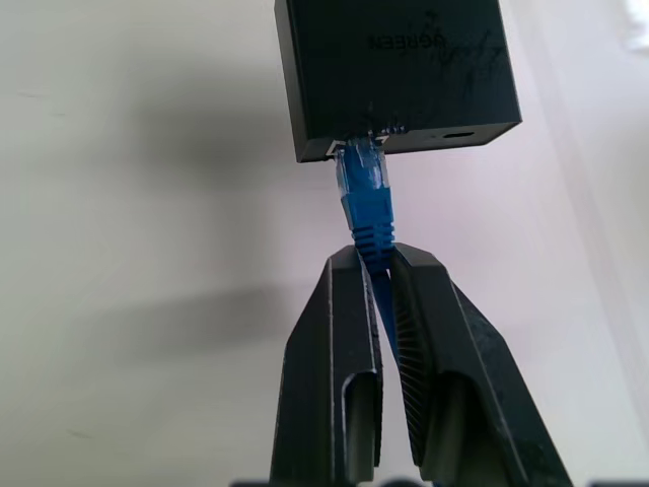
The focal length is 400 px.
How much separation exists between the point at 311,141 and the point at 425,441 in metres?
0.062

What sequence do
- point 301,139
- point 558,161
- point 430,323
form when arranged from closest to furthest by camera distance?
point 430,323 < point 301,139 < point 558,161

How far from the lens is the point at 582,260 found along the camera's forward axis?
172 millimetres

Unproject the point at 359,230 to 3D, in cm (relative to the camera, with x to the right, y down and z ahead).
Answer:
(0.9, -0.3, 9.3)

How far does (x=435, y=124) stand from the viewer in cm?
8.9

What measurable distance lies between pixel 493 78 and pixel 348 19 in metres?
0.036

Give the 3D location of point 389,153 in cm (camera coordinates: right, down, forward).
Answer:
(1.7, -2.2, 9.8)

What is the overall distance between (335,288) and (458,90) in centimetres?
5.4

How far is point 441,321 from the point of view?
67 millimetres

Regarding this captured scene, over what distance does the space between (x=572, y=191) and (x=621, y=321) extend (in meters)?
0.060

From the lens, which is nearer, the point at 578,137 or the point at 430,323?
the point at 430,323

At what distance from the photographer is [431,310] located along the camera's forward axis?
68 millimetres

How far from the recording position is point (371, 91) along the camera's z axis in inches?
3.42

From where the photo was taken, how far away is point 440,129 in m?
0.089

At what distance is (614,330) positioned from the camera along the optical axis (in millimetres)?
170

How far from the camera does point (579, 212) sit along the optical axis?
177 mm

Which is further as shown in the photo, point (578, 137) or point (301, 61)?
point (578, 137)

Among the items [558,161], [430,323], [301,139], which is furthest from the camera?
[558,161]

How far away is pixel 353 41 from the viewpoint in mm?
88

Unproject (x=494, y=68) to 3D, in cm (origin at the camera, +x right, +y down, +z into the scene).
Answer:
(4.1, -4.1, 9.2)

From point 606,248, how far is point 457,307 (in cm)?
15.3
